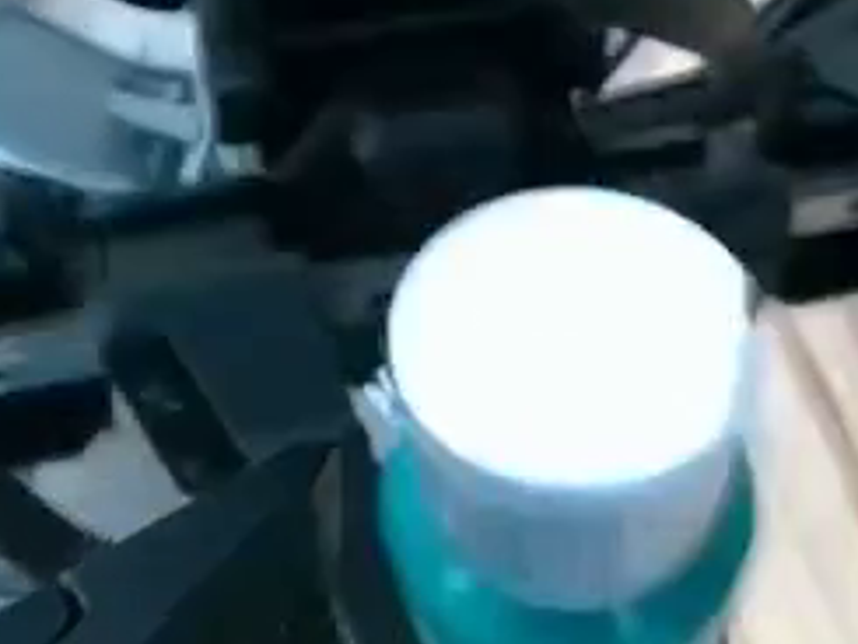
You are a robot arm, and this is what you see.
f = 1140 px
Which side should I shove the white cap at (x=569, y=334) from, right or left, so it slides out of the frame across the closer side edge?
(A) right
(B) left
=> (B) left
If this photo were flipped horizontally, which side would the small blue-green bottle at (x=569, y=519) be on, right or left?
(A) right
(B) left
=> (B) left
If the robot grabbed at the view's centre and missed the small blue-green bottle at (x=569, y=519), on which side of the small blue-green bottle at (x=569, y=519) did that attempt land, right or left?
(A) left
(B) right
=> (A) left
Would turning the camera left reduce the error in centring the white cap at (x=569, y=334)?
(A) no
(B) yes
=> (A) no
